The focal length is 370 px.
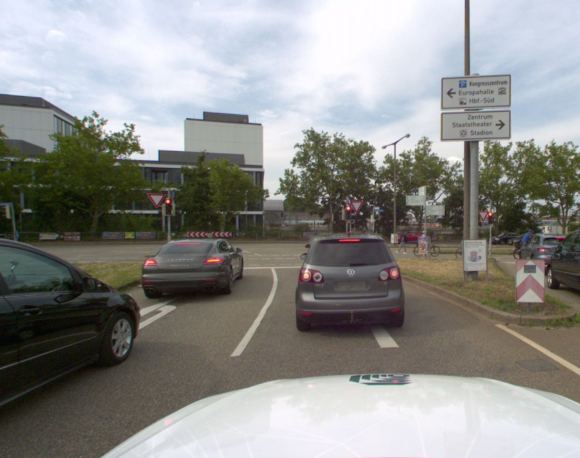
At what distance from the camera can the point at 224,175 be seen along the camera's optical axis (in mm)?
41309

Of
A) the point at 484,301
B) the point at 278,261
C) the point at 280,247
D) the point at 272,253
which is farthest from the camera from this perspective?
the point at 280,247

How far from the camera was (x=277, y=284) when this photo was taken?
11310mm

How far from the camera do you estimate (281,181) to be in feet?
149

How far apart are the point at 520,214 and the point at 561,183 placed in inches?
309

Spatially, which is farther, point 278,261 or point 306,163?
point 306,163

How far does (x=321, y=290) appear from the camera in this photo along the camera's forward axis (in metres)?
5.48

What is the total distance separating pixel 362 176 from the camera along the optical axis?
137ft

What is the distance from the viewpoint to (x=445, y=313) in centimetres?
632

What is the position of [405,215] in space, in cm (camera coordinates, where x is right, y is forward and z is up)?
(1472, 4454, 167)

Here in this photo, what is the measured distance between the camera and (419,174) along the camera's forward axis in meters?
42.9

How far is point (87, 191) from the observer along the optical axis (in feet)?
139

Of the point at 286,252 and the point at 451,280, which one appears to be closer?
the point at 451,280

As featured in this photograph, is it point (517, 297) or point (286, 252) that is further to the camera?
point (286, 252)

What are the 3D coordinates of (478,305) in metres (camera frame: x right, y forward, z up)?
(3.60, 6.40, -1.46)

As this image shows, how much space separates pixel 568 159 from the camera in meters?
49.5

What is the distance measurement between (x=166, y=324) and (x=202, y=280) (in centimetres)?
217

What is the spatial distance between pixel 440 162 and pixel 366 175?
9667mm

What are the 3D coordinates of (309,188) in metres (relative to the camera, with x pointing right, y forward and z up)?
(2.60, 43.96, 4.72)

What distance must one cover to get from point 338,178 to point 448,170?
13.9 meters

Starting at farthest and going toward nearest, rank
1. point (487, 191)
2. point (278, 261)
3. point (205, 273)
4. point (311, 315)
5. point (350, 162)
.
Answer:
point (487, 191)
point (350, 162)
point (278, 261)
point (205, 273)
point (311, 315)

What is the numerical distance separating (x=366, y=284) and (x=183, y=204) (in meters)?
39.0

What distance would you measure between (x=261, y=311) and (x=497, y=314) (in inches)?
176
